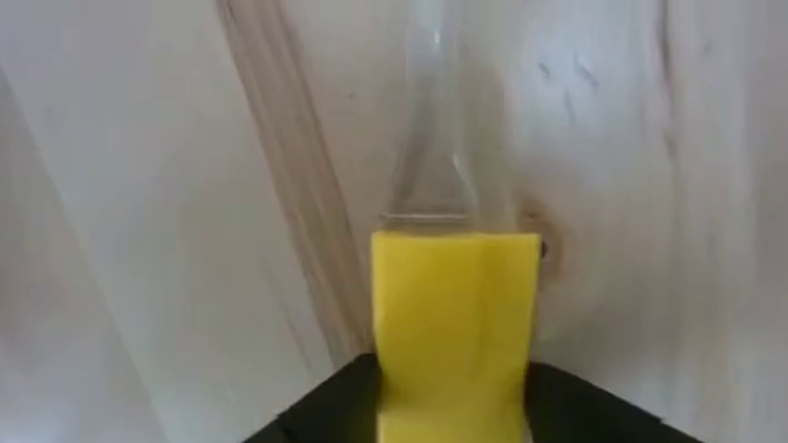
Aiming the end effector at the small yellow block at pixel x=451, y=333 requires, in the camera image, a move up.
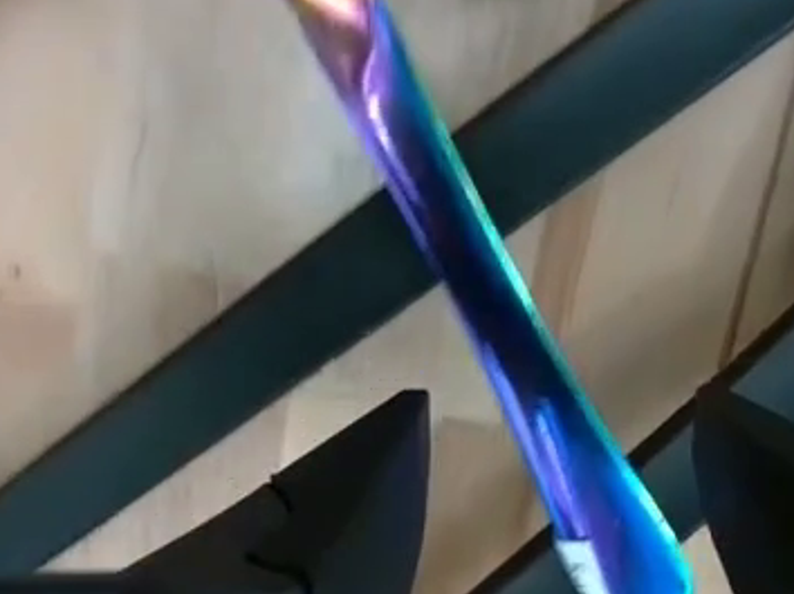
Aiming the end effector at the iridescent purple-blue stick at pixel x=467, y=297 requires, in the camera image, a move up.
